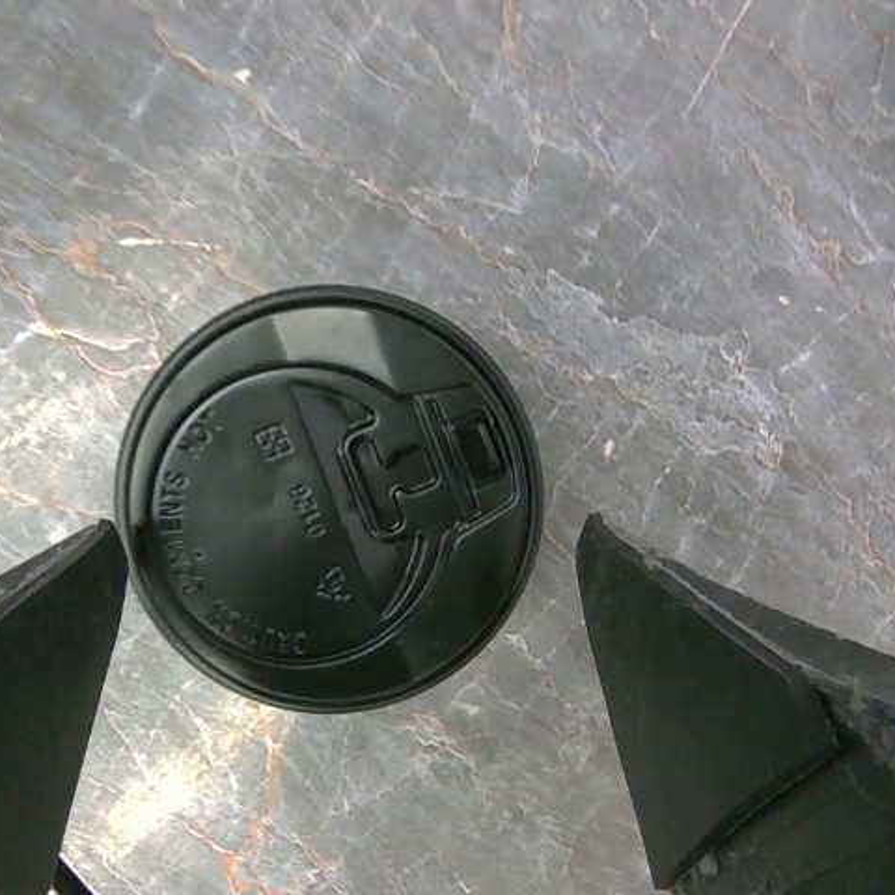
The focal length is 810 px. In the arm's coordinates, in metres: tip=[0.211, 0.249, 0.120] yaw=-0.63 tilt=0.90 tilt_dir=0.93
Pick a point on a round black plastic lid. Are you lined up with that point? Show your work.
Round black plastic lid: at (330, 480)
Where the gripper would land, going straight down: (349, 536)
Offset right in the image ≈ -0.003 m
Offset up in the image ≈ 0.011 m
Image right, in the arm's axes = (cos(yaw), sin(yaw)) = (cos(-0.63), sin(-0.63)) = (0.808, -0.589)
Image up, in the arm's axes = (-sin(yaw), cos(yaw)) = (0.589, 0.808)
Move = offset right × image right + offset up × image up = -0.003 × (0.808, -0.589) + 0.011 × (0.589, 0.808) = (0.004, 0.011) m
Goal = tip + move = (0.211, 0.249) + (0.004, 0.011) = (0.215, 0.260) m
Distance to move = √(0.004² + 0.011²) = 0.012 m
Lined up (within 0.02 m)? 0.012 < 0.02, so yes
